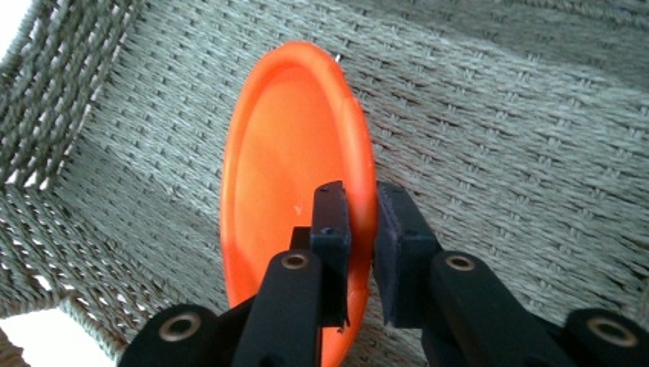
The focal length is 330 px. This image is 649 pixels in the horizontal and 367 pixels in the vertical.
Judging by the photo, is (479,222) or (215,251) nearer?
(479,222)

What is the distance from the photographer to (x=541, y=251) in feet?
0.52

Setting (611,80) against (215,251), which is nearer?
(611,80)

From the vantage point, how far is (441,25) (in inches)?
7.37

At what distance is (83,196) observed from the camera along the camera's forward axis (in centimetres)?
26.9

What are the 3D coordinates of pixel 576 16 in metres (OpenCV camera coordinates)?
(0.126, -0.084, 0.165)

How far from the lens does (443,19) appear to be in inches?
7.37

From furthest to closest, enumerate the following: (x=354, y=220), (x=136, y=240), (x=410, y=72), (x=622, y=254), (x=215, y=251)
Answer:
(x=136, y=240), (x=215, y=251), (x=410, y=72), (x=622, y=254), (x=354, y=220)

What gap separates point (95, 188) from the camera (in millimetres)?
266

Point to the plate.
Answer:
(296,190)

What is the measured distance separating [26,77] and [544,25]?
1.063 feet

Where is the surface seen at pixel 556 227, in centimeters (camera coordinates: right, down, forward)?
(11.2, 2.0, 15.9)

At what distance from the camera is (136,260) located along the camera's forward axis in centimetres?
24.3

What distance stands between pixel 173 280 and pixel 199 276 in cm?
2.2

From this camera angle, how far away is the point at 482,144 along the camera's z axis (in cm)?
17.3

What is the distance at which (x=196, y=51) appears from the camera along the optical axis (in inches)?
9.78

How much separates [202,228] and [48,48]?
0.549 ft

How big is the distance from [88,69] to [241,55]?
12.8 cm
